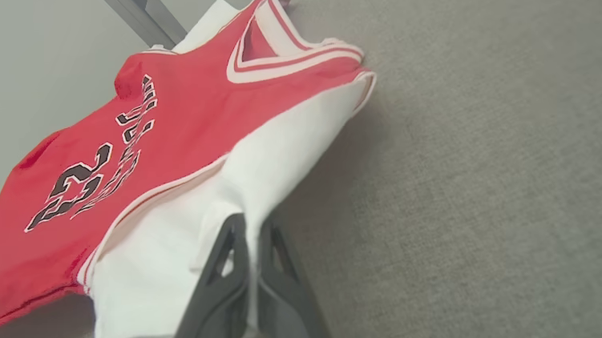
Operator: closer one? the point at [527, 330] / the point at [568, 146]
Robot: the point at [527, 330]
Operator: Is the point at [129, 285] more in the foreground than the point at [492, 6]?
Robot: yes
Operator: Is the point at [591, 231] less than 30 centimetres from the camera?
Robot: yes
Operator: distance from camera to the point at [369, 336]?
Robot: roughly 14.6 centimetres
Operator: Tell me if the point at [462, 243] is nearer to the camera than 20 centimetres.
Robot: yes
